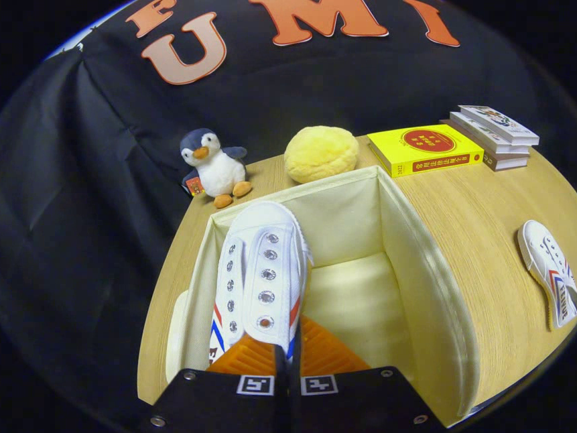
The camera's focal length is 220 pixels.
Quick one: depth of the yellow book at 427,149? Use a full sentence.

The depth of the yellow book at 427,149 is 40.3 cm.

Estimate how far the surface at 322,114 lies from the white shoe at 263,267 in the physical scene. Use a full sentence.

The real-world distance between the white shoe at 263,267 and the surface at 322,114 is approximately 66.7 cm.

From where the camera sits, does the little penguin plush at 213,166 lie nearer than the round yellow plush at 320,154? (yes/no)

no

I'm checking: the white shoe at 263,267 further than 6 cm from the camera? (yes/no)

yes

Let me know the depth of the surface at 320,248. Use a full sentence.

The depth of the surface at 320,248 is 28.3 cm.

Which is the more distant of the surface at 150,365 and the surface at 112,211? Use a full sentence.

Out of the surface at 150,365 and the surface at 112,211, the one further from the camera is the surface at 112,211.

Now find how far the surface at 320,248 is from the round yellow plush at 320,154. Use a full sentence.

In the real scene, the round yellow plush at 320,154 and the surface at 320,248 are separated by 22.5 cm, point to point.

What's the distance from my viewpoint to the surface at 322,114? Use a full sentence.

The depth of the surface at 322,114 is 63.9 cm.

